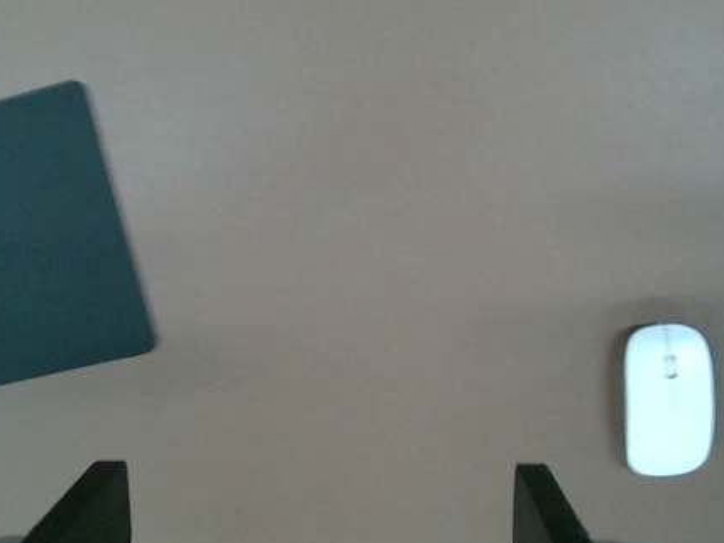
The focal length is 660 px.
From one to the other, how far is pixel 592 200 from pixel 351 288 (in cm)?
18.2

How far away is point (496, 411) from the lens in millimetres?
488

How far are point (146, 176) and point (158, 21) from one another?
0.362 ft

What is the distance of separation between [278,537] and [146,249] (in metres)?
0.245

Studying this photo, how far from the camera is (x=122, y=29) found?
0.459 metres

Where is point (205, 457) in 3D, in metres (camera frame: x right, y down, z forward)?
(-0.121, 0.144, 0.511)

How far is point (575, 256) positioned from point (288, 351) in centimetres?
22.0

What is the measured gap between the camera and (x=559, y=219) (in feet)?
1.508

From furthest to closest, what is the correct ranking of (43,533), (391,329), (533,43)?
(391,329), (533,43), (43,533)

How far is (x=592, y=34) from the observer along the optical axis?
43.6 cm

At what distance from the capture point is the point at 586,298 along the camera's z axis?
1.537 ft

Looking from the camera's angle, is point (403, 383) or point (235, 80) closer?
point (235, 80)

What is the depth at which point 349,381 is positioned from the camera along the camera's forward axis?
492mm

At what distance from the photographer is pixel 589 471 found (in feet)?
1.611

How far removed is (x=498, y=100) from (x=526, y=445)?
253 millimetres

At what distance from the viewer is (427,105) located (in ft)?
1.485

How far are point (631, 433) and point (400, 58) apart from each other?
1.009 feet

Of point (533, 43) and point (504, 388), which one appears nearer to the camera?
point (533, 43)

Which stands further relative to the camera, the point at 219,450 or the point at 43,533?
the point at 219,450

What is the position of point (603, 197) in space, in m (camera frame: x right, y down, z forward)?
(0.168, -0.052, 0.455)

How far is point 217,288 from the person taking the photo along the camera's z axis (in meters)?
0.487

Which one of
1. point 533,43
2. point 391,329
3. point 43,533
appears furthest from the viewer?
point 391,329

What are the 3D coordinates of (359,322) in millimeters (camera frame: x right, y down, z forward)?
(-2, 37, 483)
